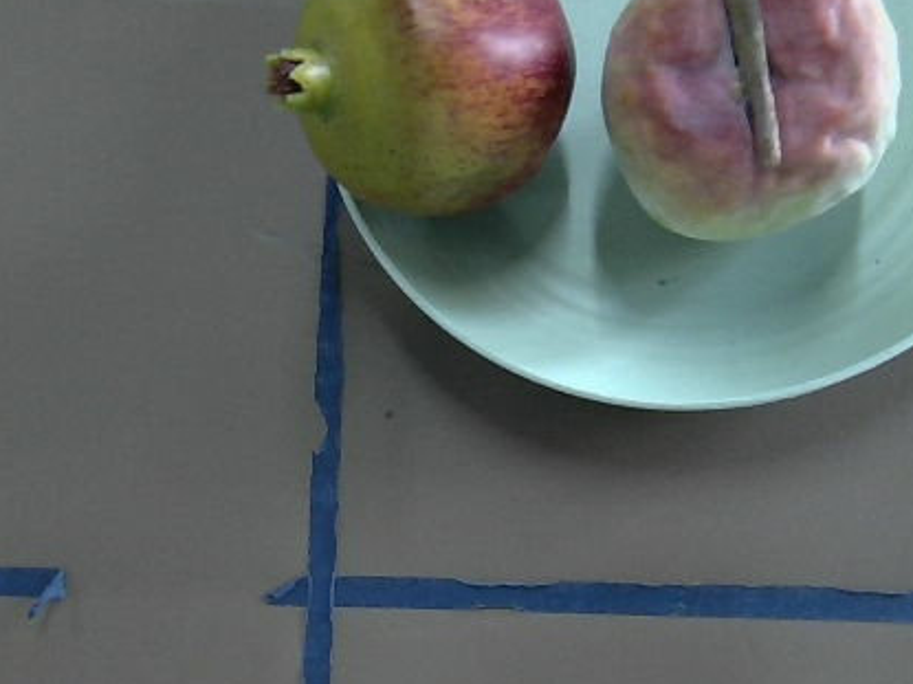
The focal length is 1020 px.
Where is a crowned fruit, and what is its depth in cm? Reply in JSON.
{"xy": [441, 73], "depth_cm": 25.6}
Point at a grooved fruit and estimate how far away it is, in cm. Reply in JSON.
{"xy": [751, 82], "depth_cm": 25.1}
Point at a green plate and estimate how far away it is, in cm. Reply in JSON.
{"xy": [793, 313], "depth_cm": 30.5}
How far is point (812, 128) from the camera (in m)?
0.250
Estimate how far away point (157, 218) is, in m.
0.354
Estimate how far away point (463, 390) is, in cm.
33.0
